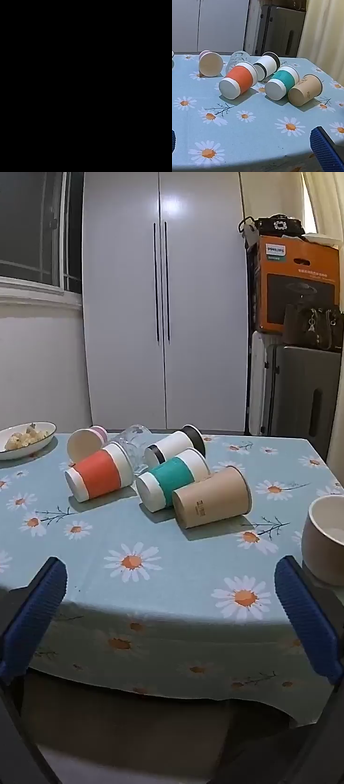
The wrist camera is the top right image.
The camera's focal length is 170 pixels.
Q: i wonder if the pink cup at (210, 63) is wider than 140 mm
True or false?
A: false
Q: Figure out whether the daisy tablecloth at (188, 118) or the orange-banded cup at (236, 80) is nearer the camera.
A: The daisy tablecloth is closer to the camera.
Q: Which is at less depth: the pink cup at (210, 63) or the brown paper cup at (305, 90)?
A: It's the brown paper cup.
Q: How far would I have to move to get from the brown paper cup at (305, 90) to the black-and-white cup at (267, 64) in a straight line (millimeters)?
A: I get 155 mm.
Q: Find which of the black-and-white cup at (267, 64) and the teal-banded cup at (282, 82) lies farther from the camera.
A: The black-and-white cup, by depth.
